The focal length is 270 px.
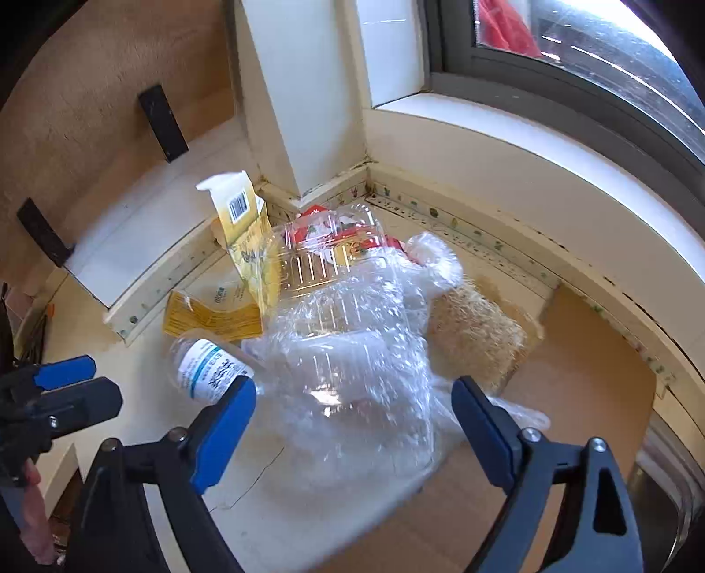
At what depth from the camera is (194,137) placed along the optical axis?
19.2 cm

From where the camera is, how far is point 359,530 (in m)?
0.130

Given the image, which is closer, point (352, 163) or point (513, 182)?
point (513, 182)

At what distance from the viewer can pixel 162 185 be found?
0.705 feet

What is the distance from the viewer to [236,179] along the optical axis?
0.149 metres

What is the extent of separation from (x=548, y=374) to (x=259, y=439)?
223mm

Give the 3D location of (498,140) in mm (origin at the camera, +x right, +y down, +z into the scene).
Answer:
(121, -135, 170)

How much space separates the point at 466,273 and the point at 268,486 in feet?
0.794

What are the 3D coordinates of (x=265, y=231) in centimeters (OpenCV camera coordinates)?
(-6.9, -5.7, 20.2)

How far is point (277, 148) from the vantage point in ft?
0.751

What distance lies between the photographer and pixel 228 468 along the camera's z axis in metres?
0.164

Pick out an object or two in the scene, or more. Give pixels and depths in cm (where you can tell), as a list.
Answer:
- torn yellow carton (215,318): 22.2 cm
- clear clamshell box (334,256)

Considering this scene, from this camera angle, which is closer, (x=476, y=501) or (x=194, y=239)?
(x=476, y=501)

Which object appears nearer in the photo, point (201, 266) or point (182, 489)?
point (182, 489)

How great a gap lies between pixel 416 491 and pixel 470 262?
19.9cm

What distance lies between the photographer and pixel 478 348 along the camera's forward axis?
151mm

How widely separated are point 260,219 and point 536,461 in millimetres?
211

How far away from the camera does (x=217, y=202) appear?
13.3 cm
